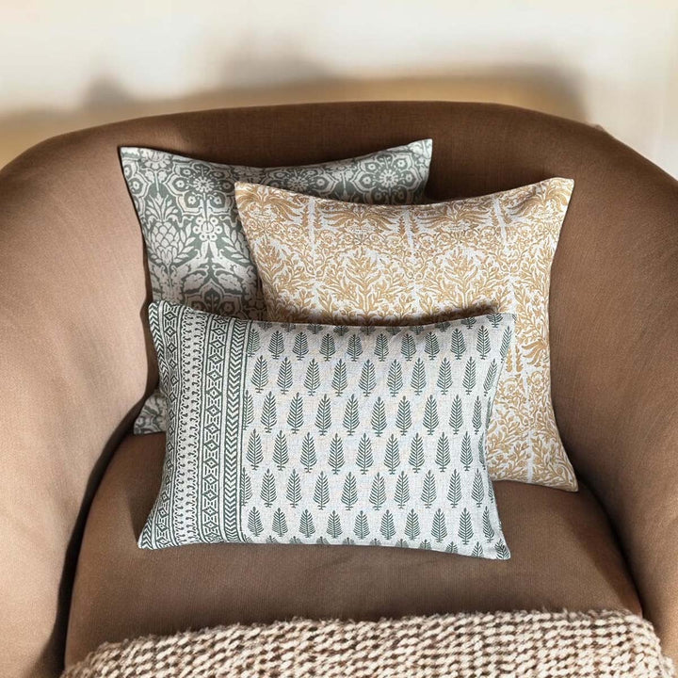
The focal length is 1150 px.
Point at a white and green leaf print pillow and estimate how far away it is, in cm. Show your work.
Pixel: (328, 434)
Opposite edges: (169, 426), (483, 440)
Apparent span = √((483 - 169)² + (440 - 426)²) = 314 px
Actual span ≈ 37.9 cm
Distance = focal length × actual span / apparent span = 1150 × 37.9 / 314 = 138.8 cm
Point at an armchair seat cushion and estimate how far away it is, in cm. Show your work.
Pixel: (330, 574)
Opposite edges: (80, 570), (621, 565)
Apparent span = √((621 - 80)² + (570 - 565)²) = 541 px
Actual span ≈ 66.6 cm
Distance = focal length × actual span / apparent span = 1150 × 66.6 / 541 = 141.6 cm
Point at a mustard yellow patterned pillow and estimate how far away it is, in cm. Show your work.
Pixel: (430, 288)
Opposite edges: (238, 184), (549, 359)
Apparent span = √((549 - 238)² + (359 - 184)²) = 357 px
Actual span ≈ 46.2 cm
Distance = focal length × actual span / apparent span = 1150 × 46.2 / 357 = 148.8 cm
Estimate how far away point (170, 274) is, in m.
1.589
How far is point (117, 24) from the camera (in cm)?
191.2
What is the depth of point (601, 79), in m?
1.967
